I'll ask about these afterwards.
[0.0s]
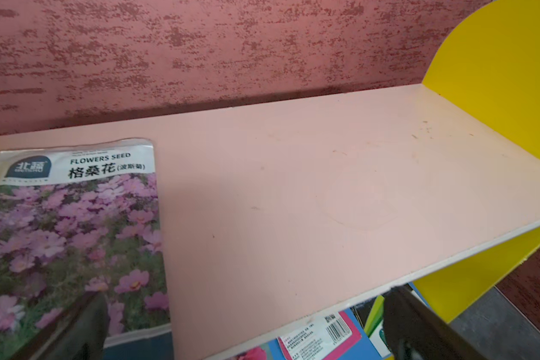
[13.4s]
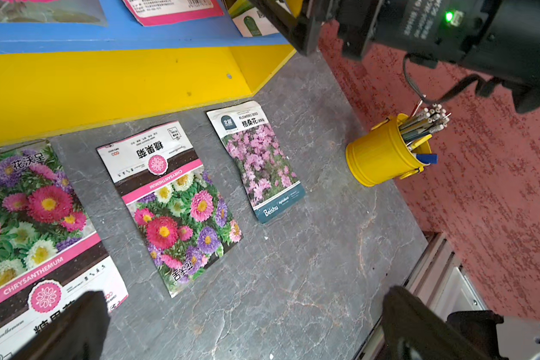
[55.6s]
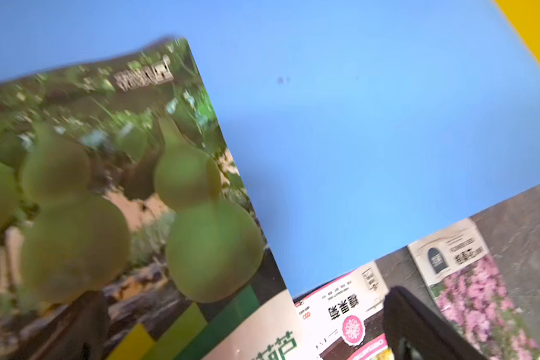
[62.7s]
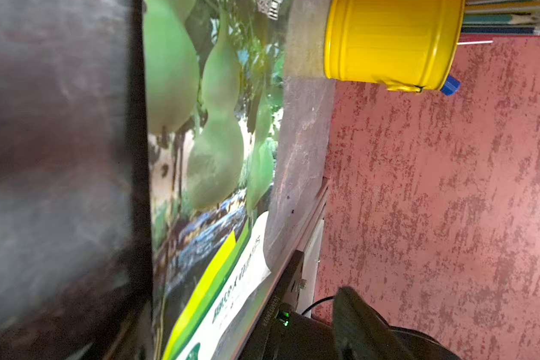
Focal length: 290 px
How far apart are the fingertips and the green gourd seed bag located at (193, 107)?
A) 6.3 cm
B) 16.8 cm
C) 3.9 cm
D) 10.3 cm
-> A
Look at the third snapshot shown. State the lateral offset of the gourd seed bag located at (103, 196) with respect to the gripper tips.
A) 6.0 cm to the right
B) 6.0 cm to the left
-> B
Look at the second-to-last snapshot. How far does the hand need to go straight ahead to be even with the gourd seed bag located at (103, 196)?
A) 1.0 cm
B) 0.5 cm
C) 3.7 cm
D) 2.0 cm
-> C
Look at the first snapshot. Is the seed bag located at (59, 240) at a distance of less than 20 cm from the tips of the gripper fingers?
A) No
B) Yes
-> B
